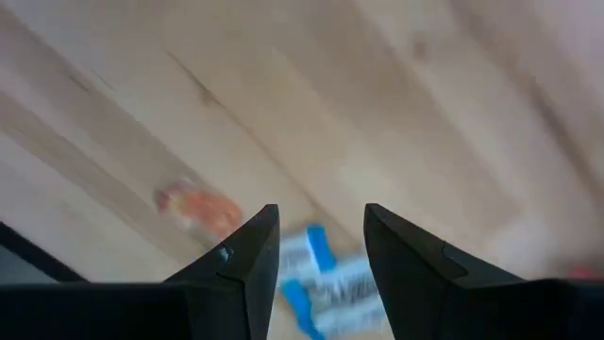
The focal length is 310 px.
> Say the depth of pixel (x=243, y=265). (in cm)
Close to 6.4 cm.
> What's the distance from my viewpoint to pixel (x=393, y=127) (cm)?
It's roughly 17.5 cm from the lens.
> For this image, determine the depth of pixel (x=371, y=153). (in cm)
Estimated at 18.2 cm.
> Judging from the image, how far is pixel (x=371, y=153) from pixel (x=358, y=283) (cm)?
Roughly 9.3 cm in a straight line.
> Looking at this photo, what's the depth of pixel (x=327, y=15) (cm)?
Approximately 15.4 cm.
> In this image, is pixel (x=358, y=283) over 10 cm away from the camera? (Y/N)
Y.
